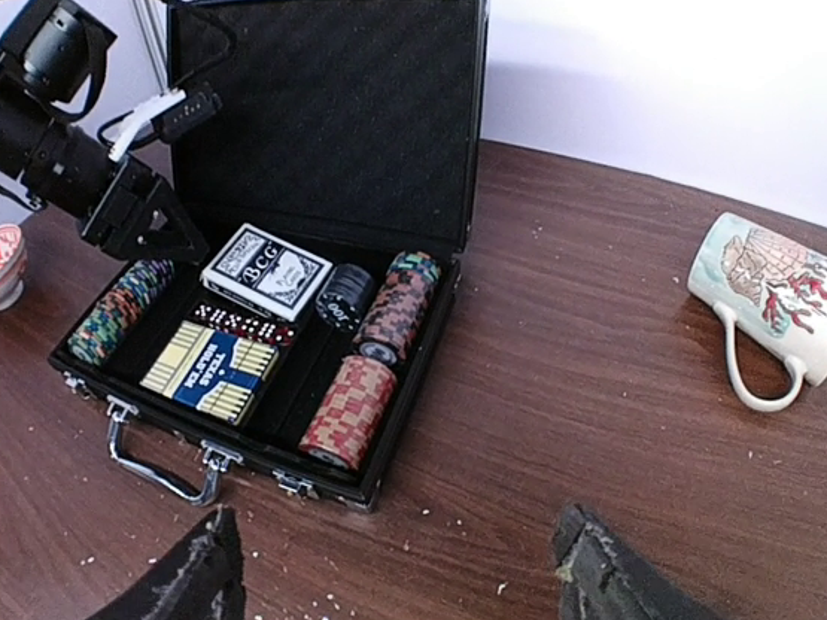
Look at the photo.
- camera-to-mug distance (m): 0.280
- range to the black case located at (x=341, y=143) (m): 0.410
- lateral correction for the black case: left
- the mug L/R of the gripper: right
